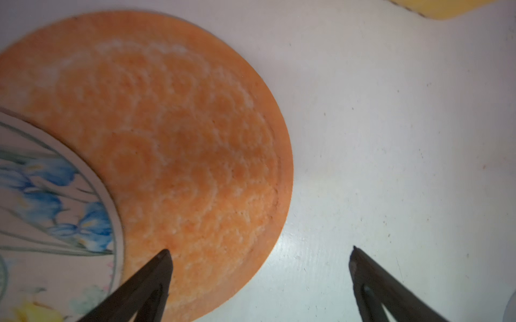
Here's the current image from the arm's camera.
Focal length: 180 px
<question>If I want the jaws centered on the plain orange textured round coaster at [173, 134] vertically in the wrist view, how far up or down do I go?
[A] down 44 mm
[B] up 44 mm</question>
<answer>B</answer>
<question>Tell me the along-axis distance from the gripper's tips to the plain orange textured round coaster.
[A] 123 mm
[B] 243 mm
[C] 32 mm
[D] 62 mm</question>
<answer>D</answer>
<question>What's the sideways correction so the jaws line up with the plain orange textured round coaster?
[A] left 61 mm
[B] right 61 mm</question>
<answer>A</answer>
